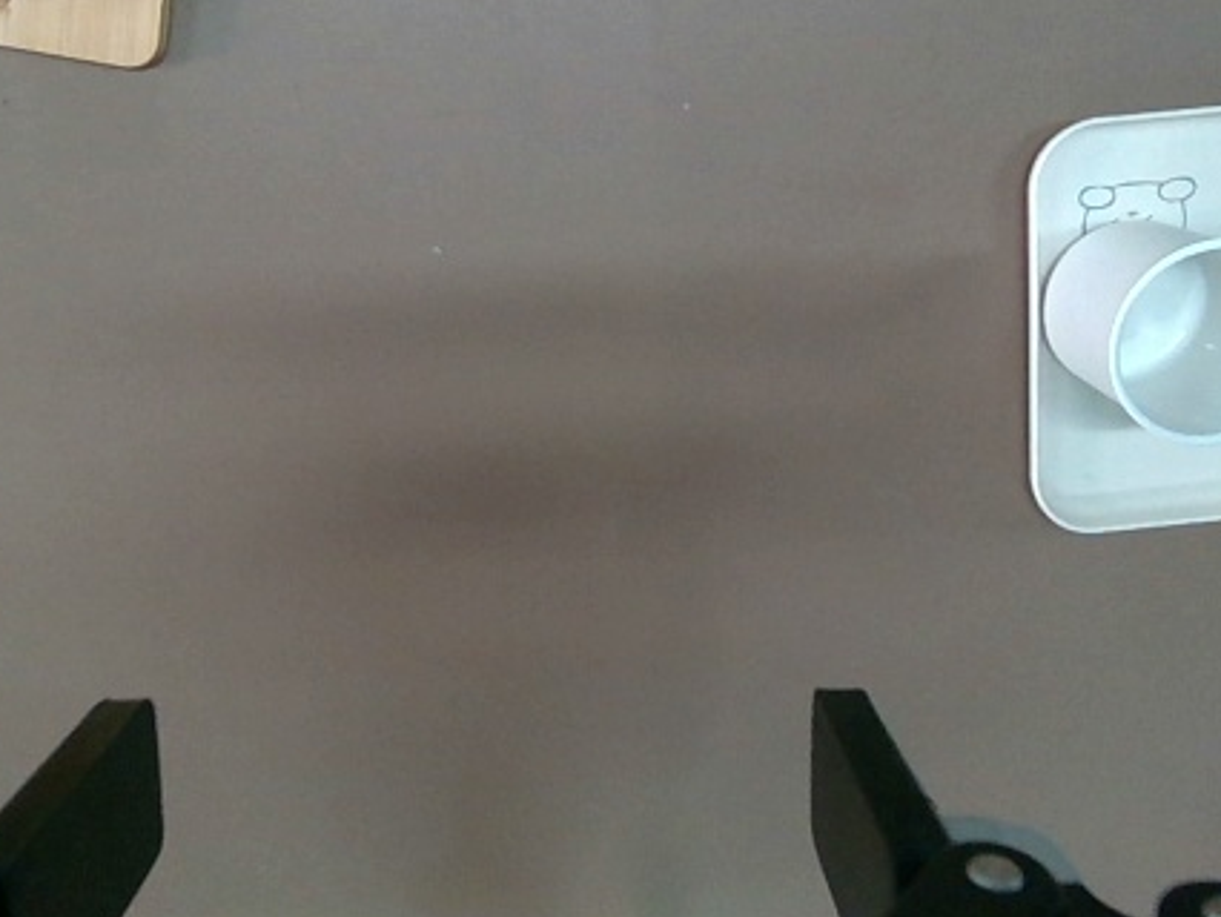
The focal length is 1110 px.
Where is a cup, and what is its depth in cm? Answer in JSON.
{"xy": [1188, 325], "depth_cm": 57.4}
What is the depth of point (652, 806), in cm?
62.8
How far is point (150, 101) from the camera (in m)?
0.540
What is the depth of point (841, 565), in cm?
59.9
